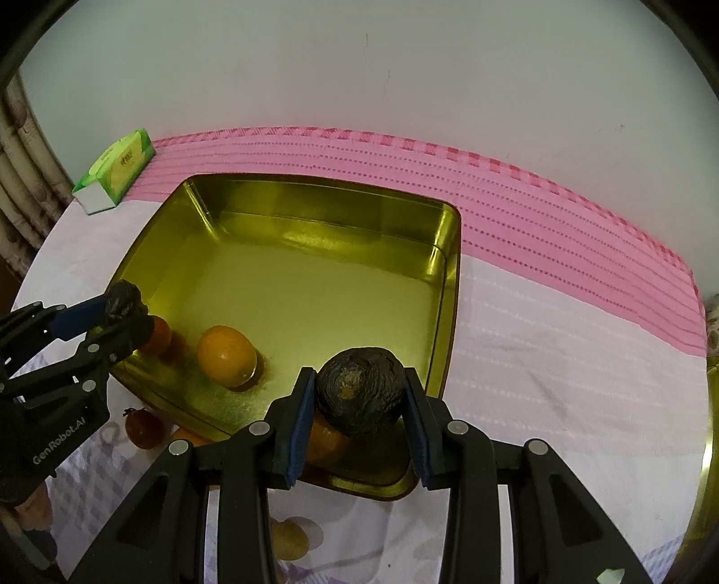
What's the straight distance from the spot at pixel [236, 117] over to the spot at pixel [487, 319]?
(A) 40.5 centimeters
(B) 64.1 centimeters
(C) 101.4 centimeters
A
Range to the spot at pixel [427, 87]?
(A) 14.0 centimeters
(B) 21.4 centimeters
B
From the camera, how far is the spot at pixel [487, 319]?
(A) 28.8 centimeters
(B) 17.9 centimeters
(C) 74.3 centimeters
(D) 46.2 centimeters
B
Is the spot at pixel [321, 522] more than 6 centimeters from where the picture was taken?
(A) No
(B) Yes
B
